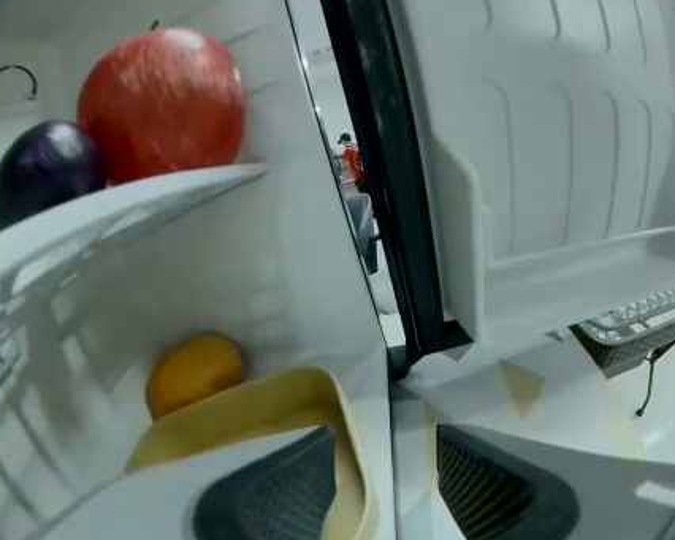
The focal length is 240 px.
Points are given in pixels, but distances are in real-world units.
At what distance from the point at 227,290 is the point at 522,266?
0.251m

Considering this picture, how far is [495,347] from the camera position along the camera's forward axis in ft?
0.724

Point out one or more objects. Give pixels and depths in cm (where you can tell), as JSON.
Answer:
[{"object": "red apple", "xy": [163, 102]}, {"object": "shallow yellow container", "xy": [259, 406], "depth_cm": 15.8}, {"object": "orange", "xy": [195, 371], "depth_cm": 18.7}, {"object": "dark fruit", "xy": [46, 171]}]

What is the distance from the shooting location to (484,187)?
0.150 meters

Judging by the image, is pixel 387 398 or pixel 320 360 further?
pixel 320 360

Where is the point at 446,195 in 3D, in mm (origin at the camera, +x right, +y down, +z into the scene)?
(63, -47, 133)

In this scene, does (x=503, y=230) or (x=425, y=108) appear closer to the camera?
(x=425, y=108)

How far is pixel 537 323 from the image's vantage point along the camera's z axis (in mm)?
151

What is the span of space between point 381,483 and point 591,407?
0.671 ft

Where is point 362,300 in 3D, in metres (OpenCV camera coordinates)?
(0.020, 0.024, 0.193)

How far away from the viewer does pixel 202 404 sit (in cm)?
15.8

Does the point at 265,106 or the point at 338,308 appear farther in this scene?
the point at 338,308

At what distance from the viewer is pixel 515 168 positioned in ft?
0.464

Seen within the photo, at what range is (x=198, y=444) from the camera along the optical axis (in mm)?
152

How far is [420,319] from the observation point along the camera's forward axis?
7.23 inches

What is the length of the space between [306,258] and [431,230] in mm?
93

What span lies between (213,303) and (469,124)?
0.793 feet

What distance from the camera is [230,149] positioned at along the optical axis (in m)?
0.112
